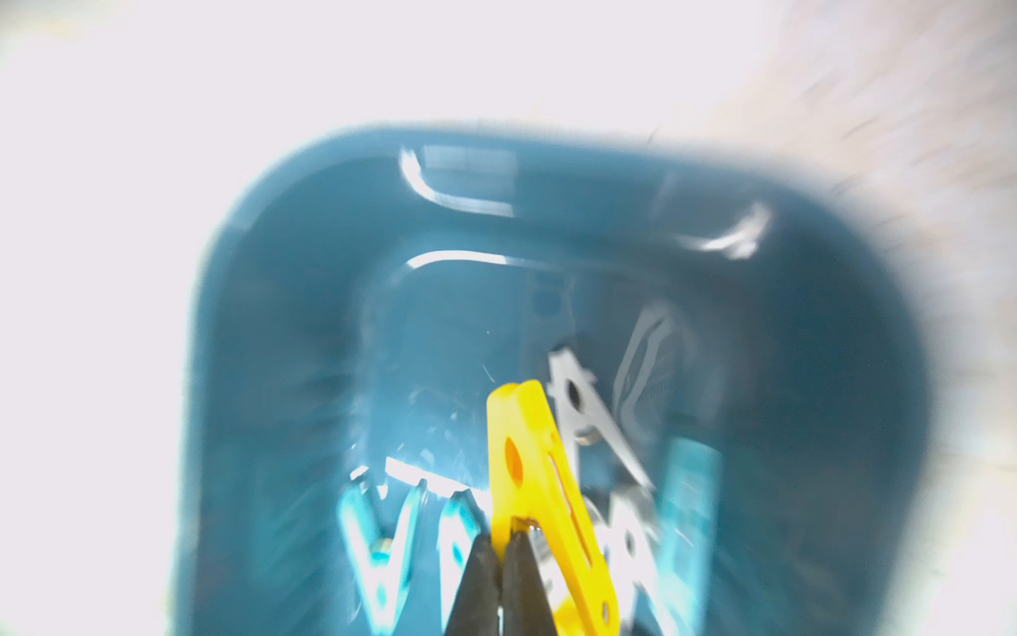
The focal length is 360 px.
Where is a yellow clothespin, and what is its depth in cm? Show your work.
Location: (534, 488)
Edge pixels: (491, 535), (583, 502)
Size in pixels = √((583 - 491)² + (535 - 502)²) = 98 px
Real size ≈ 2.3 cm
Depth = focal length × real size / size in pixels = 360 × 2.3 / 98 = 8.4 cm
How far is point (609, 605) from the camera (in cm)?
8.1
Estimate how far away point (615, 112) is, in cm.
12.9
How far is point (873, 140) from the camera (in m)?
0.119
